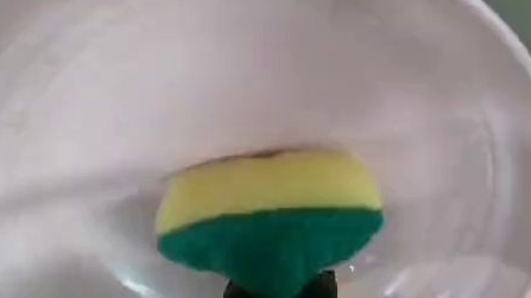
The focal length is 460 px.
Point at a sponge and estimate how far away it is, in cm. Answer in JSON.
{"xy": [270, 217], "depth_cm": 13.8}
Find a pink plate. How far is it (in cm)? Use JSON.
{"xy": [427, 99], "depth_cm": 13.9}
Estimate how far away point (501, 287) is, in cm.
16.1
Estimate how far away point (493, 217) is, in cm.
15.4
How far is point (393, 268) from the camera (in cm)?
17.2
